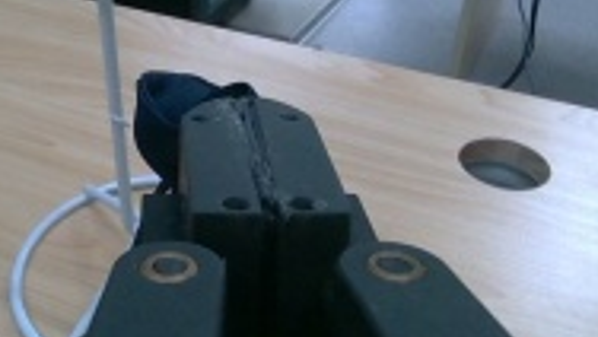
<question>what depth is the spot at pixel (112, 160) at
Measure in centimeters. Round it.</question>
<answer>The camera is 40 centimeters from the spot at pixel (112, 160).</answer>
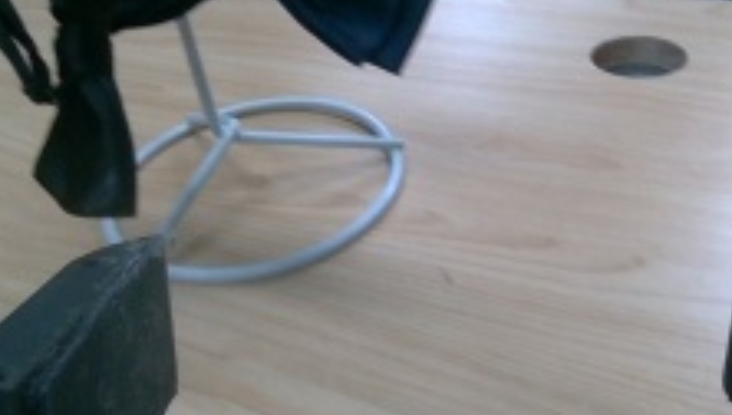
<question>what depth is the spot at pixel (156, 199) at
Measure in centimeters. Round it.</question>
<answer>The camera is 33 centimeters from the spot at pixel (156, 199).</answer>
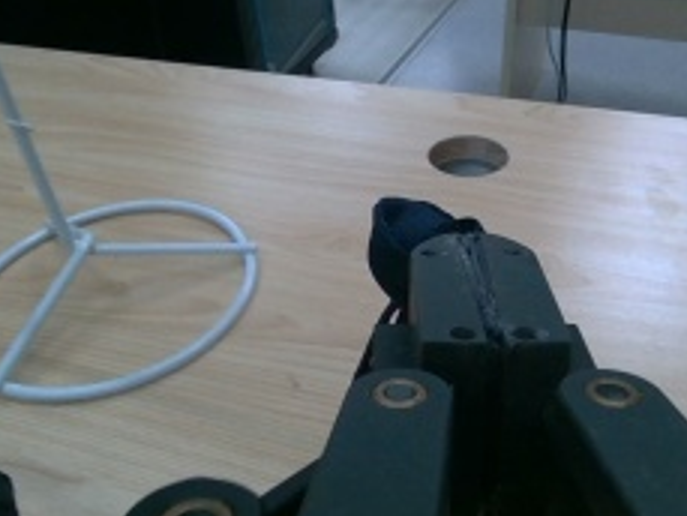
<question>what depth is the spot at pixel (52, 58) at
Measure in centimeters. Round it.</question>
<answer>The camera is 57 centimeters from the spot at pixel (52, 58).</answer>
